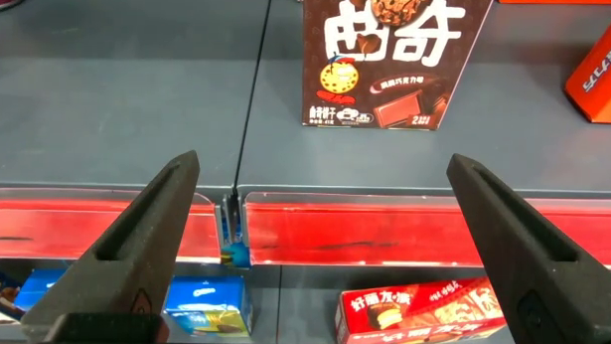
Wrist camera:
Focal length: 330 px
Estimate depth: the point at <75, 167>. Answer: The distance between the lens and the point at <75, 167> is 21.7 cm.
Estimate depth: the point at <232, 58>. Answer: The distance between the lens and the point at <232, 58> is 29.1 cm.
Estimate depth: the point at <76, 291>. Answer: The distance between the lens and the point at <76, 291> is 6.5 cm.
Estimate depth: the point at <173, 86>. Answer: The distance between the lens and the point at <173, 86> is 26.8 cm.
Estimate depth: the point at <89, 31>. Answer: The distance between the lens and the point at <89, 31> is 31.2 cm.
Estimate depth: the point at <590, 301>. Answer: The distance between the lens and the point at <590, 301> is 6.6 cm.
